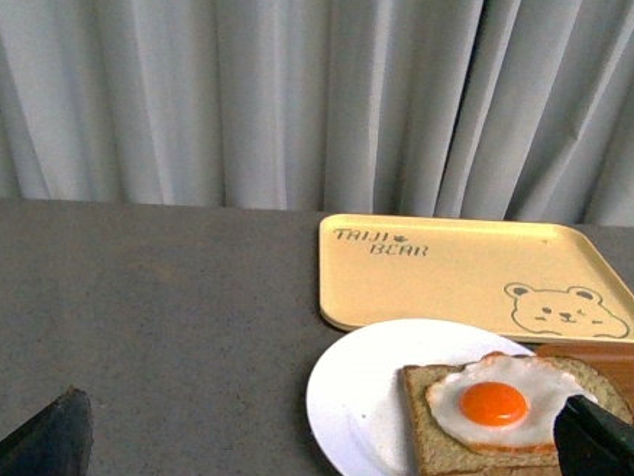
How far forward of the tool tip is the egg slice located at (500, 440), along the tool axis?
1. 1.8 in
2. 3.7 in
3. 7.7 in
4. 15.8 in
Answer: 3.
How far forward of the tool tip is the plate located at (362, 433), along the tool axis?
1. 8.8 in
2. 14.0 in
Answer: 1.
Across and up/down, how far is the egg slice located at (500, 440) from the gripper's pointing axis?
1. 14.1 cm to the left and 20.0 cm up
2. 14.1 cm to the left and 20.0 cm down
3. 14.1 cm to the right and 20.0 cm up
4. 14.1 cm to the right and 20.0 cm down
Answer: 4.
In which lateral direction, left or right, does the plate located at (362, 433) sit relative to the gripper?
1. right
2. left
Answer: 1.
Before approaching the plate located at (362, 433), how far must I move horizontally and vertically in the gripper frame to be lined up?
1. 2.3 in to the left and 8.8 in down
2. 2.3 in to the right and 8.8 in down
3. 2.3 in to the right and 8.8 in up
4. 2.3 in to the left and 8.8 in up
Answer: 2.
